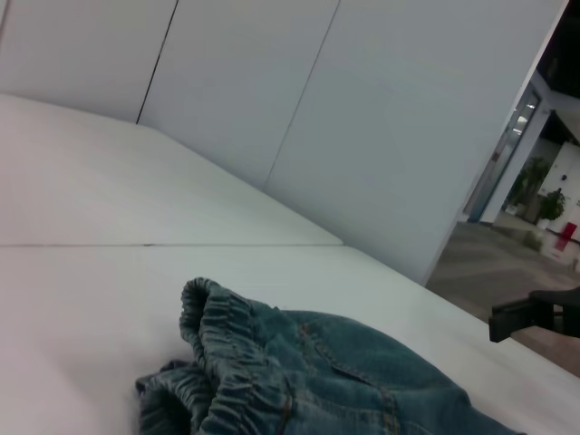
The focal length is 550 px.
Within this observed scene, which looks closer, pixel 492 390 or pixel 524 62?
pixel 492 390

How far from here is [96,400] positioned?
1.106 ft

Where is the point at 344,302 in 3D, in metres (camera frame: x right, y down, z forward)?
(0.075, 0.101, 0.678)

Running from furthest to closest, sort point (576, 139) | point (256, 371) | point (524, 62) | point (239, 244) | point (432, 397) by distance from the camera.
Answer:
point (576, 139) > point (524, 62) > point (239, 244) > point (432, 397) > point (256, 371)

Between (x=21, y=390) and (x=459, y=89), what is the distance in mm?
789

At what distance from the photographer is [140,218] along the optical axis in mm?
675

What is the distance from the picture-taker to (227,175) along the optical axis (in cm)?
112.9

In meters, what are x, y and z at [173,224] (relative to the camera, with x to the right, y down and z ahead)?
(-0.141, 0.005, 0.706)

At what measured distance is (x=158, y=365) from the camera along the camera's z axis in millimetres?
395

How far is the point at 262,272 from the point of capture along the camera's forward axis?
662 millimetres

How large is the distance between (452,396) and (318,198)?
25.99 inches

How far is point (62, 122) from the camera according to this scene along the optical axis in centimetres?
98.9

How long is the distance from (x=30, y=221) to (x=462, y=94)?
0.674m

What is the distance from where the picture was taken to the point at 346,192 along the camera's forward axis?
100.8cm

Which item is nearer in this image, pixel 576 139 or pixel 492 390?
pixel 492 390

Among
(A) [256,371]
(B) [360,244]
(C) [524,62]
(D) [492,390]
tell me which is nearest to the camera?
(A) [256,371]

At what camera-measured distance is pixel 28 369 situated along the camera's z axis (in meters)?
0.338

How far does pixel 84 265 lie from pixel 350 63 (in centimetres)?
66.7

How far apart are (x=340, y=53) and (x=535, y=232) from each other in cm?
464.6

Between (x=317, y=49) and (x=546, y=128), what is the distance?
4.571 meters

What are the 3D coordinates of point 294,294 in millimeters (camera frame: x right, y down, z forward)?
(12, 86, 634)

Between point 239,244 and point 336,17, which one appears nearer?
point 239,244

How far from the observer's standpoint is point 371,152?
3.222 feet
